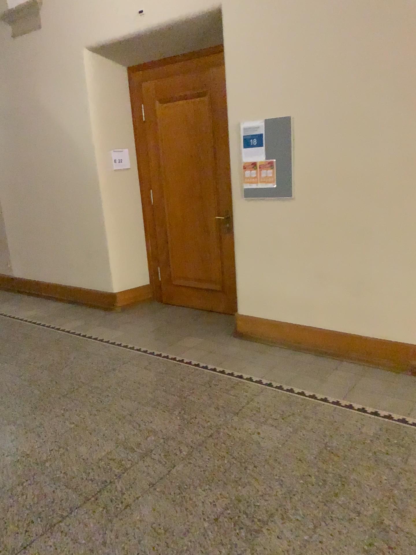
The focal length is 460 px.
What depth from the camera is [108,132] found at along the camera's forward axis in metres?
4.78

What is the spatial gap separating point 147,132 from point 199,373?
105 inches

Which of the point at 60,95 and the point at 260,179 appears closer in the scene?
the point at 260,179

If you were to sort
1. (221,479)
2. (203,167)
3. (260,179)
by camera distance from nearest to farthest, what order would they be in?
(221,479) → (260,179) → (203,167)

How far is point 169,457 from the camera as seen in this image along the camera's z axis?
2.50m

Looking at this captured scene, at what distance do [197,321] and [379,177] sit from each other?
228 centimetres

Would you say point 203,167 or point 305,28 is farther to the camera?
point 203,167

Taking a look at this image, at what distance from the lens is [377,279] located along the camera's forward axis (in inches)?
129

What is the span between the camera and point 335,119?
3172 mm

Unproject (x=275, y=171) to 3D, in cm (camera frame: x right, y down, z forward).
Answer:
(52, -77, 353)

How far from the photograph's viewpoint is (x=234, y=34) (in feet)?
11.5

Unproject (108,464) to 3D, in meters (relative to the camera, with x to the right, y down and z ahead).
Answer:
(-0.53, 1.04, 2.48)

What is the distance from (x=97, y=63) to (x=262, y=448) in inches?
156

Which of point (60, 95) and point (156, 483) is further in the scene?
point (60, 95)

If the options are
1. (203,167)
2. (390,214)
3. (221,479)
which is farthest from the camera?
(203,167)

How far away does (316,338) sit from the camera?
364 centimetres

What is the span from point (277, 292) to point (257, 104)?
1492mm

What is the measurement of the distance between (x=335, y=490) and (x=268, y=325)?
5.96 ft

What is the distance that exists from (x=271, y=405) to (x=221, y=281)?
193 centimetres

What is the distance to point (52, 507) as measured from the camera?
2195 millimetres

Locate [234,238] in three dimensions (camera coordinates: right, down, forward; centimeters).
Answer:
(23, -28, 392)

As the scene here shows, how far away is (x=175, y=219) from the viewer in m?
4.91

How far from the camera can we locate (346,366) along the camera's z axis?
3.39m
